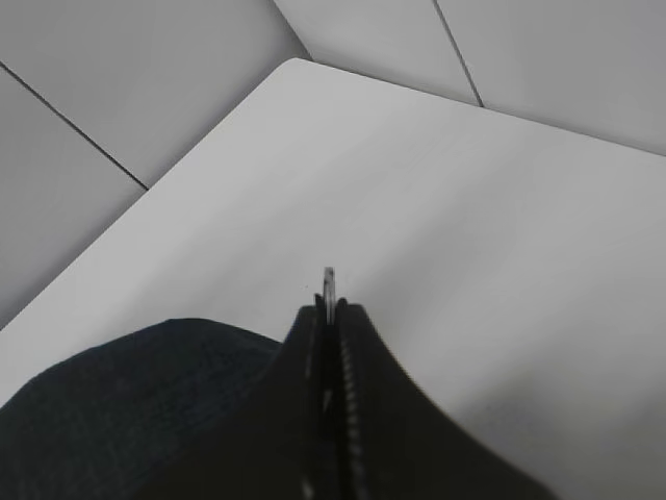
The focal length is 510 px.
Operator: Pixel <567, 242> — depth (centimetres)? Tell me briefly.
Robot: The distance between the lens and pixel <567, 242> is 32.7 centimetres.
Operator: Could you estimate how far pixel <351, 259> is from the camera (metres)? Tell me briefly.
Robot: The range from the camera to pixel <351, 259> is 0.434 metres.
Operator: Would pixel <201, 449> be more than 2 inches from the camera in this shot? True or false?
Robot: true
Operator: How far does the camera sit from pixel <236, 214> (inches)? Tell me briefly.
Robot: The z-distance from the camera to pixel <236, 214> is 23.3 inches.
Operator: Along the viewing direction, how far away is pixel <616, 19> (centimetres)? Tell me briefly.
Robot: The camera is separated from pixel <616, 19> by 28.5 centimetres.
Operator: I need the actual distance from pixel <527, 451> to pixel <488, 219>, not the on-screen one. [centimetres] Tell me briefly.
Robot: Pixel <488, 219> lies at a distance from pixel <527, 451> of about 16.1 centimetres.
